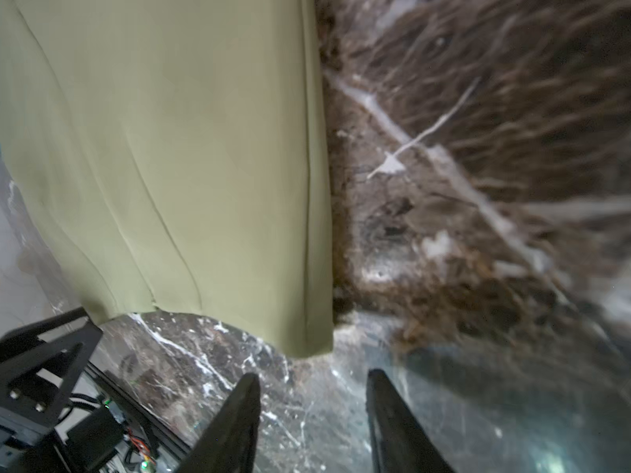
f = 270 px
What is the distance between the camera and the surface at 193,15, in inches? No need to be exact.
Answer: Roughly 3 in.
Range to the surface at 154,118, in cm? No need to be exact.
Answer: Roughly 12 cm.
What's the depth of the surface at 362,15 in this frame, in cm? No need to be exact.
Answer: Roughly 7 cm.
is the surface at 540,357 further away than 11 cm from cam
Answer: No.
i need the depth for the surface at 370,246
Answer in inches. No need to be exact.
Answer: Roughly 4 in.
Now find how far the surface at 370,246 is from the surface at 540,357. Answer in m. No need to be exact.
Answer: Roughly 0.05 m.
